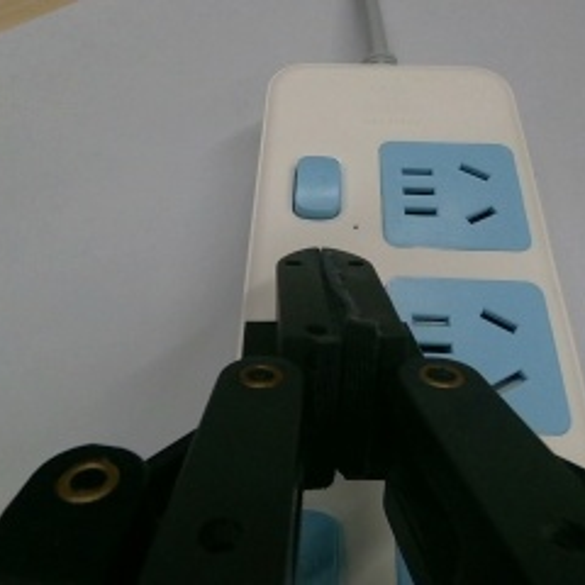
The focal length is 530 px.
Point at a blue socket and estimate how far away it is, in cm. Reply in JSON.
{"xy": [454, 193], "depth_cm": 13.0}
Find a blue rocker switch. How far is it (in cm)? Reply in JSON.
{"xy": [315, 186], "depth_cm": 13.0}
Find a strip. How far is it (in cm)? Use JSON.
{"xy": [400, 110], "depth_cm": 14.6}
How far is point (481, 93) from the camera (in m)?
0.15
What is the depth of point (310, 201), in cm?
12.8
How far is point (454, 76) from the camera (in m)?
0.15
